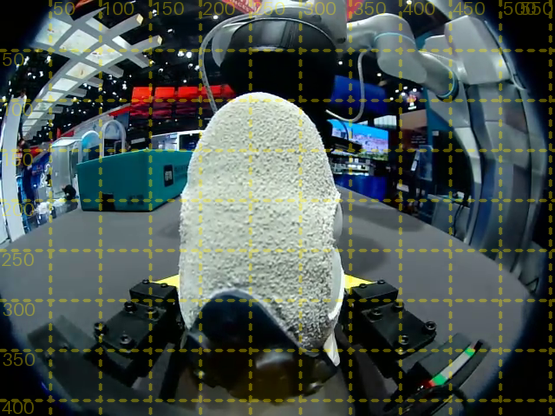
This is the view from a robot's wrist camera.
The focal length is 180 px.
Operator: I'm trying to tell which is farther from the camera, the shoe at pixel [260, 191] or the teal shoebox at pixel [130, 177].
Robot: teal shoebox
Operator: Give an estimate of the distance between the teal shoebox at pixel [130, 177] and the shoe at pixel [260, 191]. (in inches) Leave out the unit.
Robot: 16.7
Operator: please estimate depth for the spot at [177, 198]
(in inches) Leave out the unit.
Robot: 19.3
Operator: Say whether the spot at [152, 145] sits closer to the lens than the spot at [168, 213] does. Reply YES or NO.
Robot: NO.
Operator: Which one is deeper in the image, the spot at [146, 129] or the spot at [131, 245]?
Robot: spot at [146, 129]
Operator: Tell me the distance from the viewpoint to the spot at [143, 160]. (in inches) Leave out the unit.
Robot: 12.6
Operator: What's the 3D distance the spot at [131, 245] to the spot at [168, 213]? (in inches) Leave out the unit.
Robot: 6.2
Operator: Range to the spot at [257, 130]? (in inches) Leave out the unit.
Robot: 2.2
